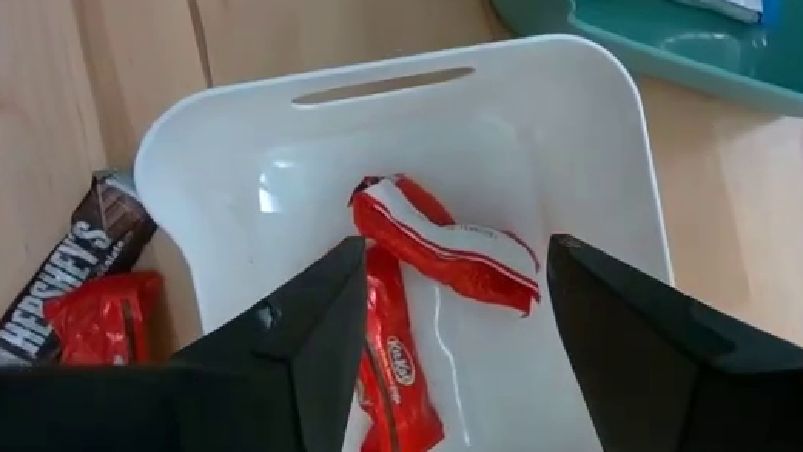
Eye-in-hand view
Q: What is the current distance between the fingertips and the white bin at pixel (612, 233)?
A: approx 7.7cm
